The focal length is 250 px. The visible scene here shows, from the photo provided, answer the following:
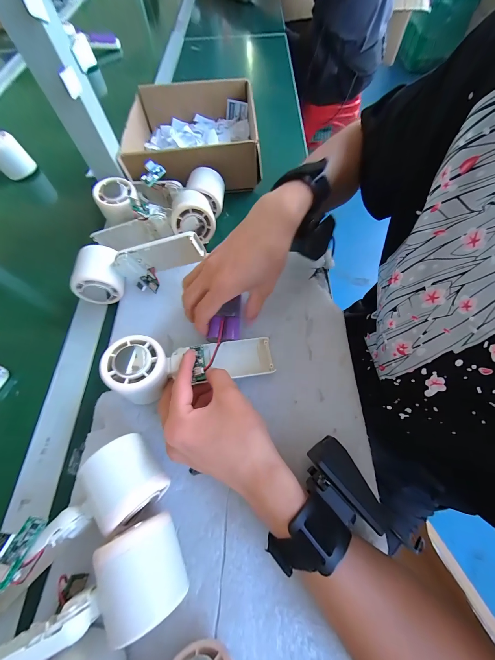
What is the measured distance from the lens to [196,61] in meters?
0.704

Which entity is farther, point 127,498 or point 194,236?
point 194,236

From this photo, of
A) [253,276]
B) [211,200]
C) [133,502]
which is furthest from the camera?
[211,200]

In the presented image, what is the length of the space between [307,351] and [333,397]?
0.055m

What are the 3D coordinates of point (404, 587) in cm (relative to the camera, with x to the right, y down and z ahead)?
(10.5, 17.2, 16.5)

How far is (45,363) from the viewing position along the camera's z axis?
2.432ft

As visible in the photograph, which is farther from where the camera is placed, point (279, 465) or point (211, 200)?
point (211, 200)

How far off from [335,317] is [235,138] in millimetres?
380

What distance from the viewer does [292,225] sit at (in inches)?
9.31

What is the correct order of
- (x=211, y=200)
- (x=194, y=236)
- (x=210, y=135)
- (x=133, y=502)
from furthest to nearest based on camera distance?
(x=210, y=135)
(x=211, y=200)
(x=194, y=236)
(x=133, y=502)

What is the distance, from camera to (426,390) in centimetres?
24.5

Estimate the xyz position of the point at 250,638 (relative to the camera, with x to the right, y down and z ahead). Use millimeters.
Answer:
(3, 231, 185)

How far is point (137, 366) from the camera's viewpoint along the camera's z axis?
228 mm

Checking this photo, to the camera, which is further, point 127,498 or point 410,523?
point 410,523

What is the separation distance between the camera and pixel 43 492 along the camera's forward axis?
0.242 m

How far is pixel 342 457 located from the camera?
0.206 meters

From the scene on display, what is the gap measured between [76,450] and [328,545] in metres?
0.252

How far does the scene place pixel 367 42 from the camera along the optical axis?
89.1 centimetres

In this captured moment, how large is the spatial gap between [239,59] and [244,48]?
1.50 inches

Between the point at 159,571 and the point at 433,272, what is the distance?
320 millimetres

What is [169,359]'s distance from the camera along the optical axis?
256mm

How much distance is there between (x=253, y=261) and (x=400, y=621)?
0.270 metres

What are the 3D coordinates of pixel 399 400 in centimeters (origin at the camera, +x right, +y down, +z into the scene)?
(16.9, 7.9, 27.5)
